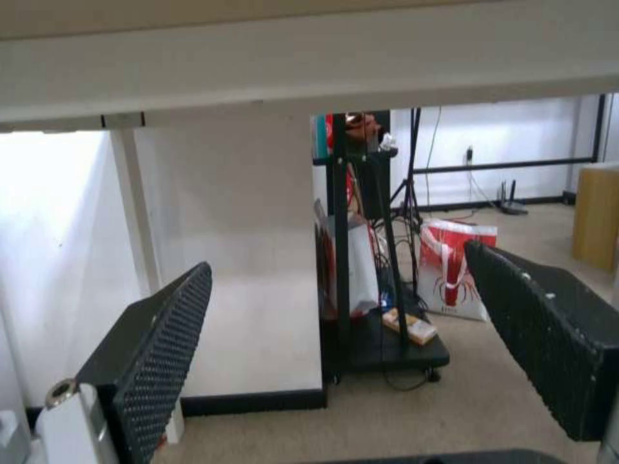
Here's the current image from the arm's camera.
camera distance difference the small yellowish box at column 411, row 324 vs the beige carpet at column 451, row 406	7.4 inches
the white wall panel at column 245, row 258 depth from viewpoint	35.2 inches
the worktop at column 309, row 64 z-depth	10.0 inches
